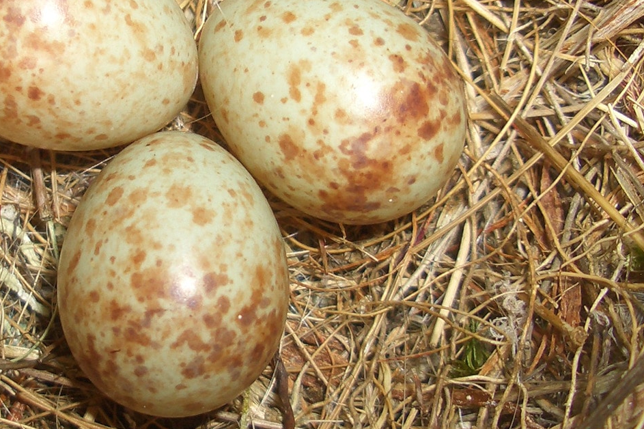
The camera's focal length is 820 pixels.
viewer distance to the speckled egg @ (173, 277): 5cm
